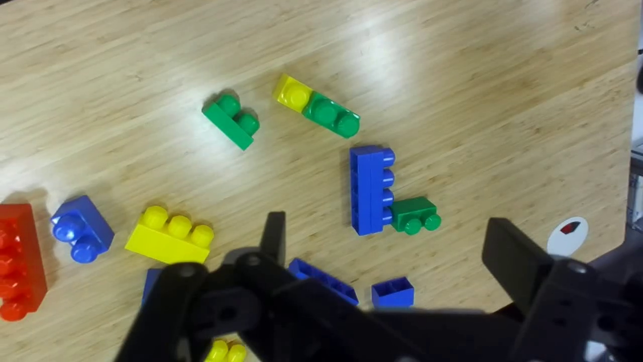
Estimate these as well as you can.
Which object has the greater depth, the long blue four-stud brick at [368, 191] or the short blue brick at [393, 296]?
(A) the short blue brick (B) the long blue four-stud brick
A
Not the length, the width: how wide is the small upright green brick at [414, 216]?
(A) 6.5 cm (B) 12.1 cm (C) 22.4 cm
A
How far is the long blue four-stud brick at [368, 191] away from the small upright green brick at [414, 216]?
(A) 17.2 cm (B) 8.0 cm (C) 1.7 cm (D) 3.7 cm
B
